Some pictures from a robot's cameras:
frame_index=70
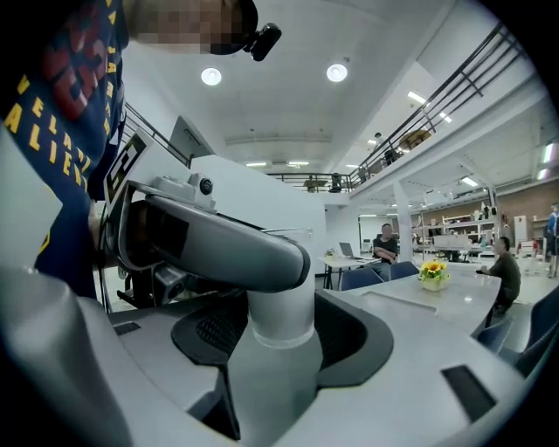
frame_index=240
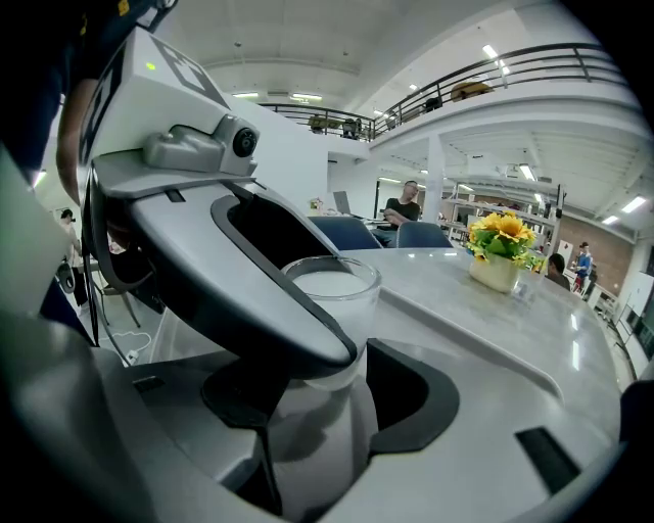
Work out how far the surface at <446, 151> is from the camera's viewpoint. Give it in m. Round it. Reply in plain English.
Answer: About 2.7 m from the camera.
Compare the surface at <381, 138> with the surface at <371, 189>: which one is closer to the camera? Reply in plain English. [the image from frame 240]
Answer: That's the surface at <381, 138>.
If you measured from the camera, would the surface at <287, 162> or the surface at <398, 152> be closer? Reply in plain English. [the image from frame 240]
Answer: The surface at <287, 162>, by the look of it.
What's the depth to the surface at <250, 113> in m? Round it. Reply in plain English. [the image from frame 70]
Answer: 4.1 m.
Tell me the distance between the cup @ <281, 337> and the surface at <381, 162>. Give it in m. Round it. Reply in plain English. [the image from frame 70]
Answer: The distance is about 4.8 m.
